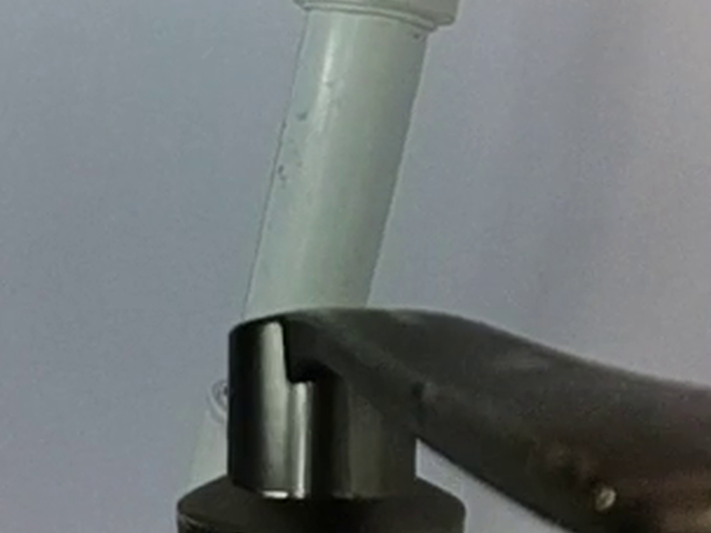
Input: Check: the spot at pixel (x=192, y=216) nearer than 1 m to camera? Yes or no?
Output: yes
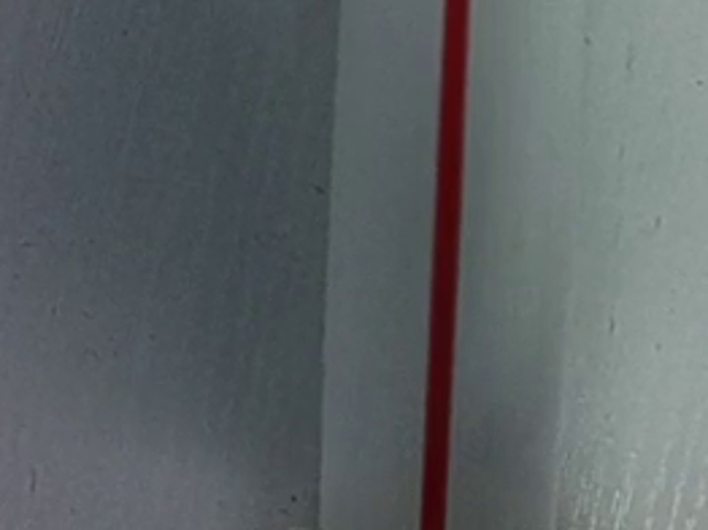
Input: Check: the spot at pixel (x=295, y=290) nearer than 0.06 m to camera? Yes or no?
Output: no
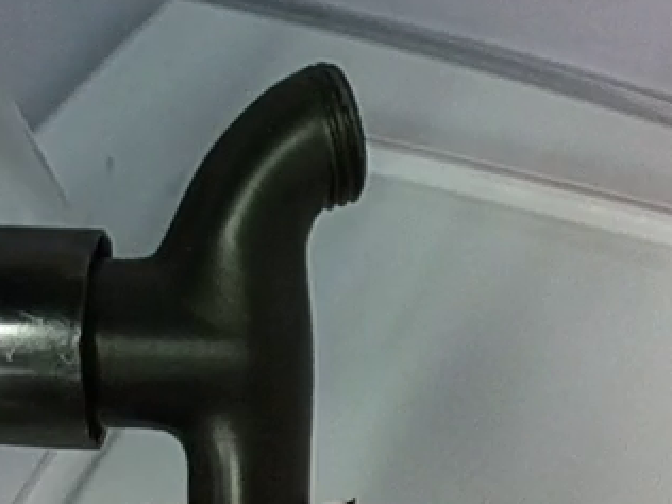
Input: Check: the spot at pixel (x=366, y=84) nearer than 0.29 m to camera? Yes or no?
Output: no
